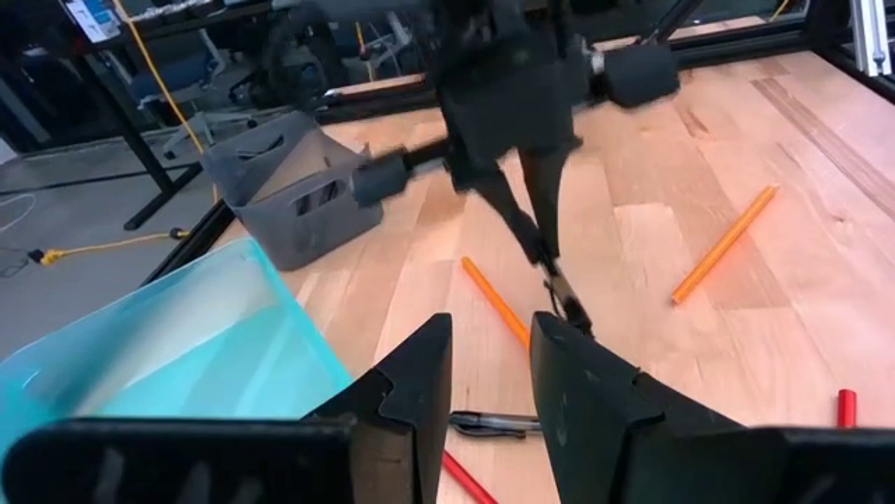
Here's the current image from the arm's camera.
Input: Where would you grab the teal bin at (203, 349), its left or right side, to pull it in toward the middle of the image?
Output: right
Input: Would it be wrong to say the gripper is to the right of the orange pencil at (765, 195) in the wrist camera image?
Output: yes
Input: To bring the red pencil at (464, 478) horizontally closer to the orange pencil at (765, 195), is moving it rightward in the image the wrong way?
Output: no
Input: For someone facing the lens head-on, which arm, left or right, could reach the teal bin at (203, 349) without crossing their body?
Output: right
